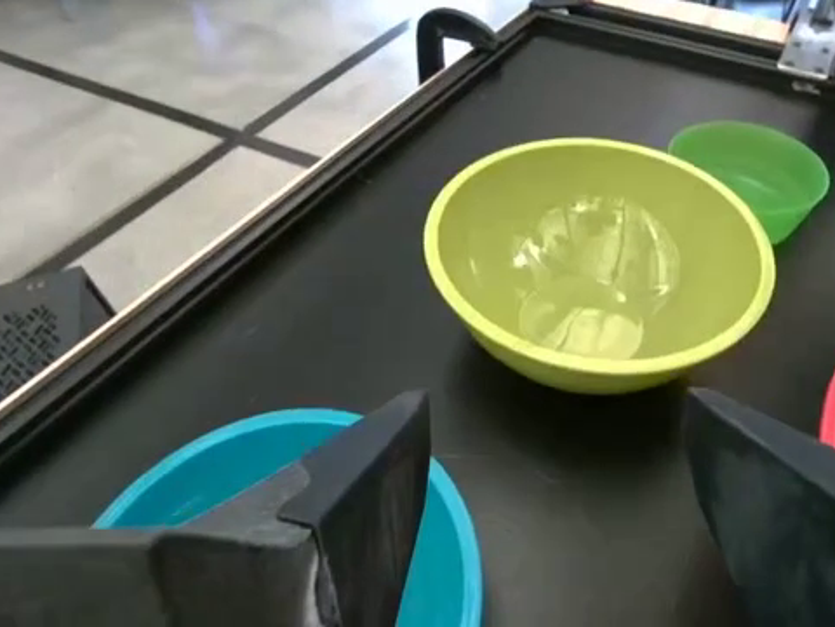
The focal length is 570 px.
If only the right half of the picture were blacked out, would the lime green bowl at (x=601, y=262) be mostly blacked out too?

yes

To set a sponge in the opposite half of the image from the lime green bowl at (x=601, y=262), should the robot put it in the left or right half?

left

